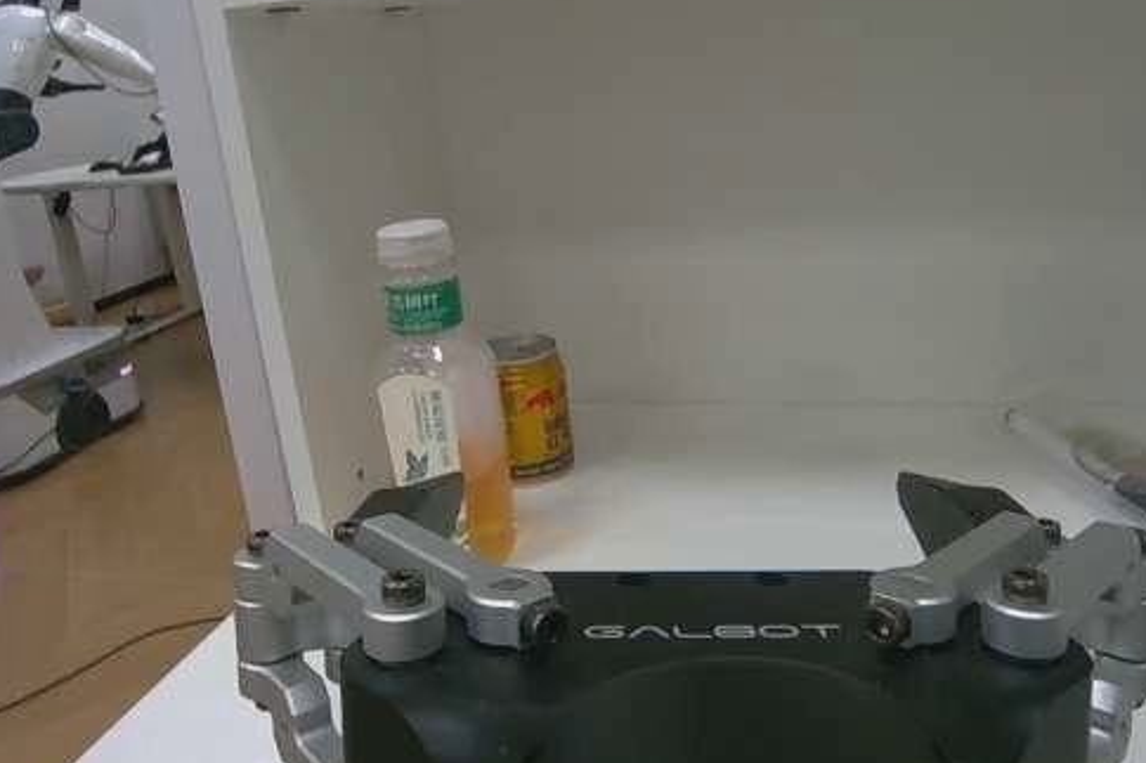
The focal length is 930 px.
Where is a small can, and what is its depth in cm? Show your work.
Position in the image: (532, 381)
Edge pixels: (523, 336), (547, 475)
Apparent span = √((547 - 523)² + (475 - 336)²) = 141 px
Real span ≈ 9.7 cm
Distance from the camera = focal length · real span / apparent span = 930 · 9.7 / 141 = 64.0 cm
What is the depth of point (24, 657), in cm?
173.7
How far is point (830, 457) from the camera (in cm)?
64.0
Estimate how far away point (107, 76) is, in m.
2.717
